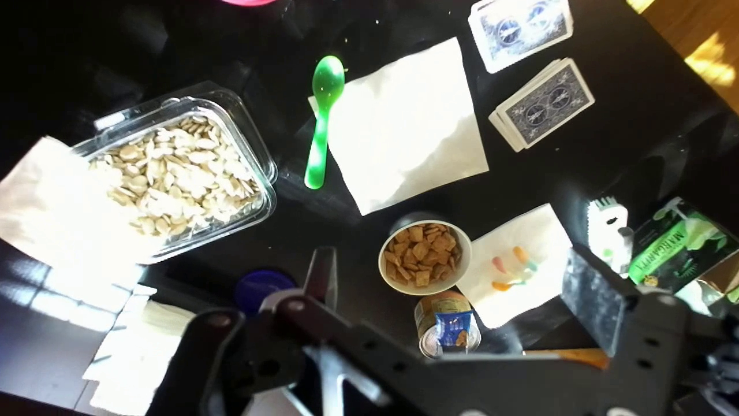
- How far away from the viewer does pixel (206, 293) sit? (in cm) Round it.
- I'd say 58 centimeters.
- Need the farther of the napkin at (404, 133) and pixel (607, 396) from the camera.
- The napkin at (404, 133) is further away.
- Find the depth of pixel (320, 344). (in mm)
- Maybe 95 millimeters.
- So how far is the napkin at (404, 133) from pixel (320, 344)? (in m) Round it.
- Just about 0.41 meters.
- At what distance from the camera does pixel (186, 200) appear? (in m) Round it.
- Its depth is about 0.46 meters.
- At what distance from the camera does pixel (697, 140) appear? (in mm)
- Depth: 501 millimeters.
